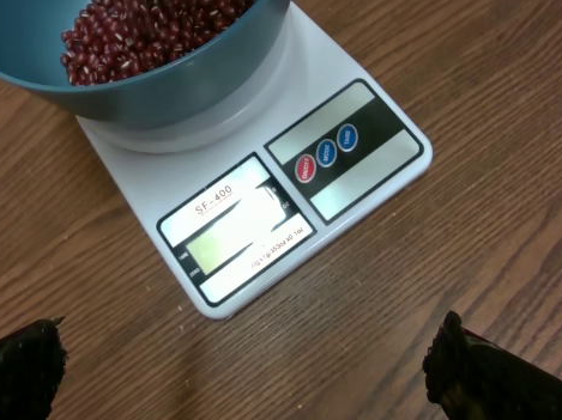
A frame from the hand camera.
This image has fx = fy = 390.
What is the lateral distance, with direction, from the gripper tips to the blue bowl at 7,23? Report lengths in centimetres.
Left: 13 centimetres.
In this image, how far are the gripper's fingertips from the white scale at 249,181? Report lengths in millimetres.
Approximately 124 millimetres.
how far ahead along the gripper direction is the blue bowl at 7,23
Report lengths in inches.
Approximately 6 inches.
